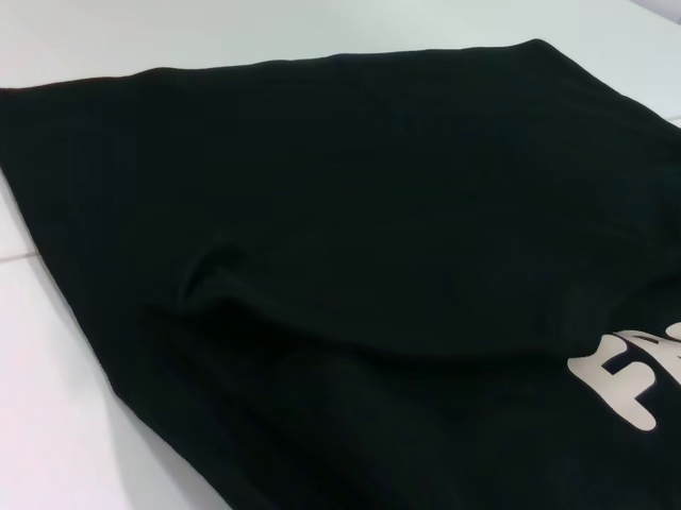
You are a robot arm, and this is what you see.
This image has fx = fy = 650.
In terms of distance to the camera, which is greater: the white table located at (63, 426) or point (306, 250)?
point (306, 250)
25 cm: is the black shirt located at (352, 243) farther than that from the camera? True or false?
true
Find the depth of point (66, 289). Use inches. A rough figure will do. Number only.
11
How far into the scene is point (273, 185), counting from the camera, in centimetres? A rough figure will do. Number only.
37
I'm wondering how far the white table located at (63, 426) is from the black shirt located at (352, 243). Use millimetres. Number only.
168
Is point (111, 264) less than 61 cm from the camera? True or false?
true
